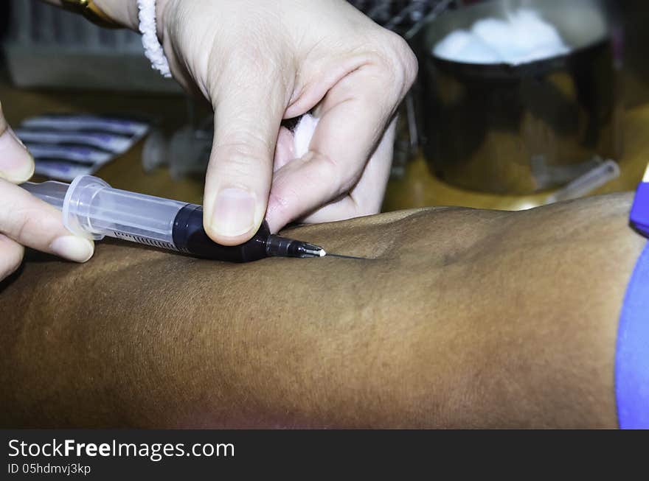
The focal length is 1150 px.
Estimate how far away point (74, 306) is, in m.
0.432
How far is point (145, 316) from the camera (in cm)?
41.2
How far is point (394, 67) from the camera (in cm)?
49.0
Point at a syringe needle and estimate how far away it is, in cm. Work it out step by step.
Position in the image: (346, 257)
Endpoints: (326, 254), (369, 259)
Span in pixels = √((369 − 326)² + (259 − 254)²) = 43 px
Real span ≈ 1.5 cm
Depth = focal length × real span ÷ span in pixels = 1150 × 1.5 ÷ 43 = 40.1 cm
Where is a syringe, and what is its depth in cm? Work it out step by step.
Position in the image: (153, 222)
Endpoints: (21, 186), (324, 255)
Span in pixels = √((324 − 21)² + (255 − 186)²) = 311 px
Real span ≈ 11.7 cm
Depth = focal length × real span ÷ span in pixels = 1150 × 11.7 ÷ 311 = 43.3 cm
